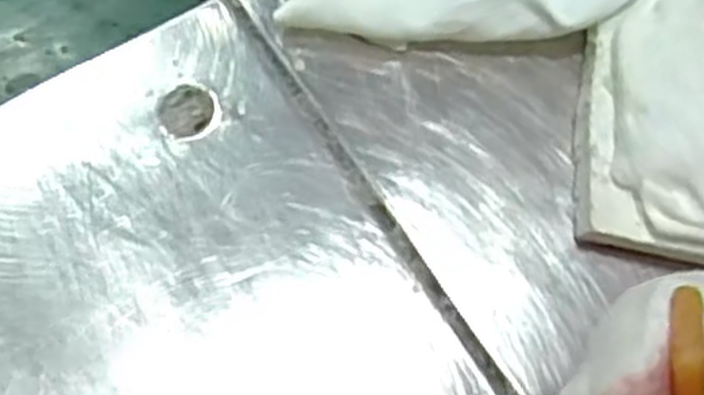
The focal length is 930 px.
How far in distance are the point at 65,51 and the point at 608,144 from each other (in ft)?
0.657

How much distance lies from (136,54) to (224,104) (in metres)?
0.036

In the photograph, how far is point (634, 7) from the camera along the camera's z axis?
0.299 m

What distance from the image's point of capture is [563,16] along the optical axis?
0.988 feet

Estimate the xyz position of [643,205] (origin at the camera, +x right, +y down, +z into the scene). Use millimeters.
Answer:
(88, 2, 279)

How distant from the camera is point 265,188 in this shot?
295mm

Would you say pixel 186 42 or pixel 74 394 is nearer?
pixel 74 394

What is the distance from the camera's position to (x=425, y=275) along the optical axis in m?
0.290

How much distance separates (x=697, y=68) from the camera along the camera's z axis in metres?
0.287

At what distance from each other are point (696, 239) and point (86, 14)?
0.770 feet

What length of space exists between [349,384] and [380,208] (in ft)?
0.184

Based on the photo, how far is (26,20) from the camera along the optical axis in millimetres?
355

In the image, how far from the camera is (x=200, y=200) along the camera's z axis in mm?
292

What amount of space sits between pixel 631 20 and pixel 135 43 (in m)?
0.165

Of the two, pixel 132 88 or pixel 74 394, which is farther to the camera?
pixel 132 88

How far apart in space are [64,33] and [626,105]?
0.209 m

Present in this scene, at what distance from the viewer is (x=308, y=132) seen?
304 mm

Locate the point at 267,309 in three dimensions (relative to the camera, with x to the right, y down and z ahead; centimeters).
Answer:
(-2.5, 3.4, 28.2)

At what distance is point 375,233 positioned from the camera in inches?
11.51

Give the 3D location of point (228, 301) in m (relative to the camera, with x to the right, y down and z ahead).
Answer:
(-0.037, 0.031, 0.282)
